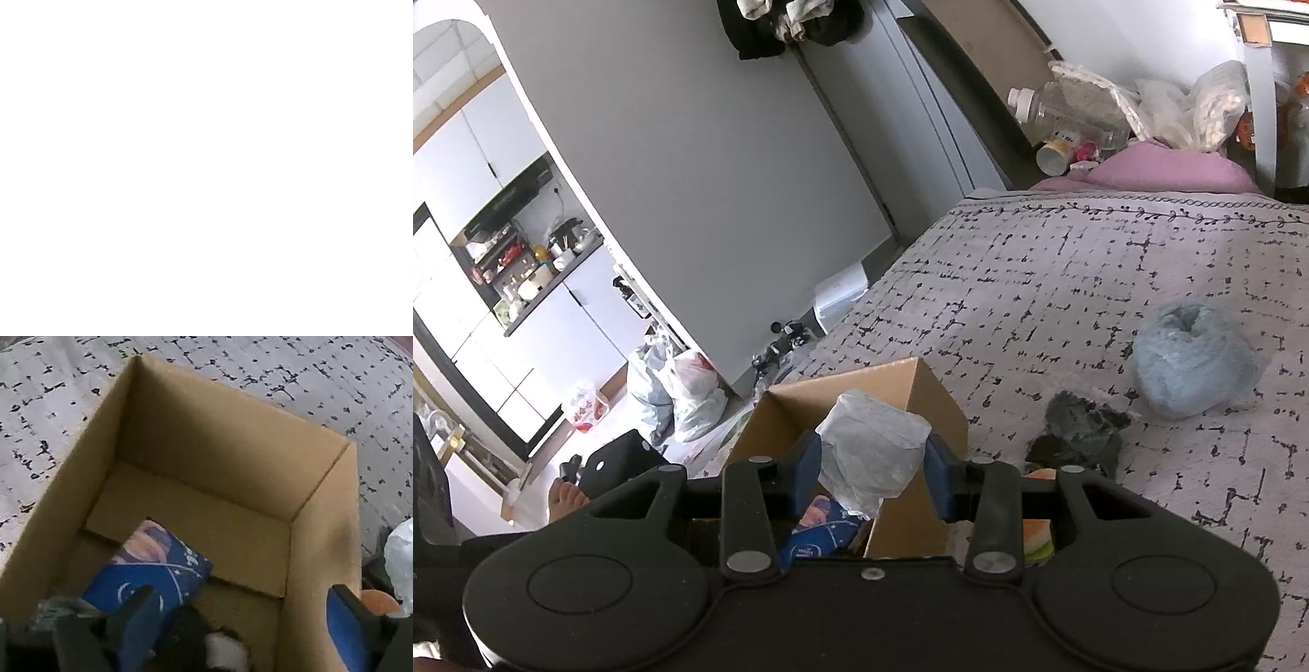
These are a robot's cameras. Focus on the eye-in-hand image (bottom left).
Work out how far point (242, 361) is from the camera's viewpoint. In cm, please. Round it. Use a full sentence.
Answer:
Looking through the camera, point (242, 361) is about 44 centimetres away.
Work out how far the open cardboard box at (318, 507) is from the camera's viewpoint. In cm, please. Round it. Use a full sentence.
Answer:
Looking through the camera, the open cardboard box at (318, 507) is about 30 centimetres away.
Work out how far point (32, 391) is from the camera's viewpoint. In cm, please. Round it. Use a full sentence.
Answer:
Looking through the camera, point (32, 391) is about 33 centimetres away.
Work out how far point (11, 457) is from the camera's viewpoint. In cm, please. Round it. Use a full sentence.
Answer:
Looking through the camera, point (11, 457) is about 30 centimetres away.
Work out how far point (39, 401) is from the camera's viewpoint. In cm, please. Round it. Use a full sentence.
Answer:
Looking through the camera, point (39, 401) is about 33 centimetres away.
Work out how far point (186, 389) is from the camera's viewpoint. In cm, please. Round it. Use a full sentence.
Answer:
Looking through the camera, point (186, 389) is about 27 centimetres away.
